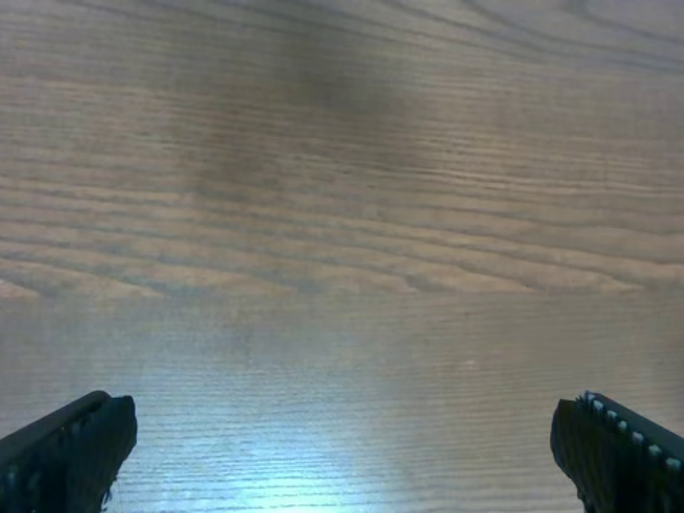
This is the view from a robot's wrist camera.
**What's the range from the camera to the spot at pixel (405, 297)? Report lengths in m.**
0.337

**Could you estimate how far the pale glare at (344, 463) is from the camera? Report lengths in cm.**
31.7

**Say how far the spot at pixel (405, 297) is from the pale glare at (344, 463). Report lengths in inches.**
4.8

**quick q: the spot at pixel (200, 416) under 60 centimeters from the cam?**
Yes

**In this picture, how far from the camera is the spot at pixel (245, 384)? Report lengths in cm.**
30.9

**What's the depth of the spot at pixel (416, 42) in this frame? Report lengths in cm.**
35.9

